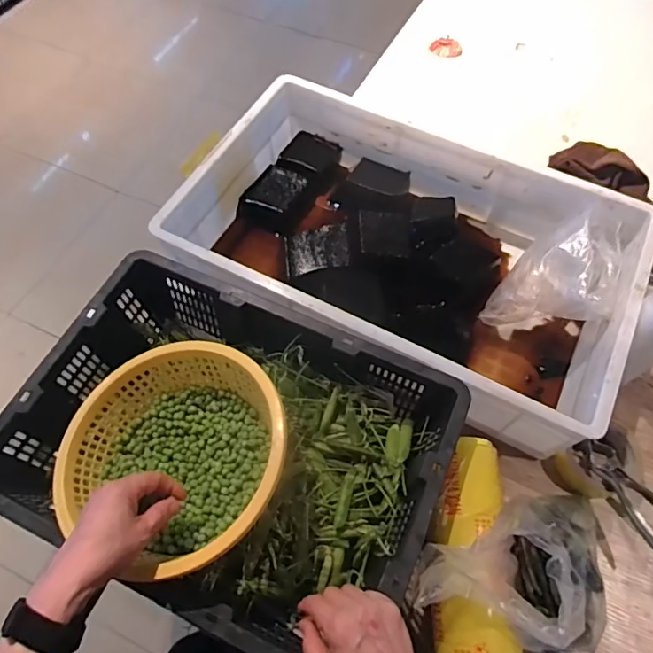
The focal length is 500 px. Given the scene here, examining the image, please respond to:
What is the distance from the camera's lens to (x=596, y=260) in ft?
2.416

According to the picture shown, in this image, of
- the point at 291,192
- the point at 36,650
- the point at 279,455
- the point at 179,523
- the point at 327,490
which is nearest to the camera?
the point at 36,650

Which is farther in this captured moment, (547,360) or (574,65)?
(574,65)

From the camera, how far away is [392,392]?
65.6 centimetres

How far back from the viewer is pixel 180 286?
2.281 feet

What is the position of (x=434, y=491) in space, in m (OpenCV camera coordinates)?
(0.116, 0.176, 0.533)

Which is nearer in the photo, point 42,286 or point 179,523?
point 179,523

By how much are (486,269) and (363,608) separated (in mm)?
537

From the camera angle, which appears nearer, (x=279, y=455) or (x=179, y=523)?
(x=279, y=455)

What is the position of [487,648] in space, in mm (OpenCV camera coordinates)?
(169, 338, 520)

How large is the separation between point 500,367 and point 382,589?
1.280 feet

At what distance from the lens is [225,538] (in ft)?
1.505

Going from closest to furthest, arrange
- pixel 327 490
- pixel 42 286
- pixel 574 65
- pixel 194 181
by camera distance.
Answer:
pixel 327 490, pixel 194 181, pixel 574 65, pixel 42 286

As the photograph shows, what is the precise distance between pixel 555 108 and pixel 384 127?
362mm

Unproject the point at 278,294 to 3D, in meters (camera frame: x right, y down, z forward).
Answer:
(-0.064, -0.043, 0.671)

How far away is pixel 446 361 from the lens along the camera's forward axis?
23.48 inches

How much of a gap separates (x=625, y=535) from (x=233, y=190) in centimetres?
76.5

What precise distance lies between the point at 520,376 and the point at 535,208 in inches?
10.45

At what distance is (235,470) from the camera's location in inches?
22.07

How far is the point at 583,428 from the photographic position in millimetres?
572

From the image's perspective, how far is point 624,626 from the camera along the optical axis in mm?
605

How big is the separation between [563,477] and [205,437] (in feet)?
1.583

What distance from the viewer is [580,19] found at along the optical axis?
3.404ft
